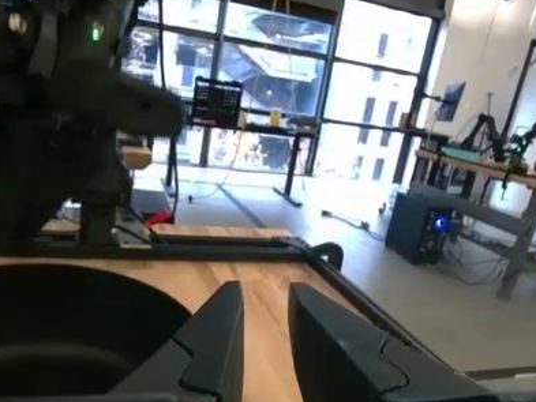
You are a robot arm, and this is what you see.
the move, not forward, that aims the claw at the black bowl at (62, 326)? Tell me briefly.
About 120 mm left and 105 mm down.
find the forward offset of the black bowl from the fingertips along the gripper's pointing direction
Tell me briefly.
Close to 144 mm.
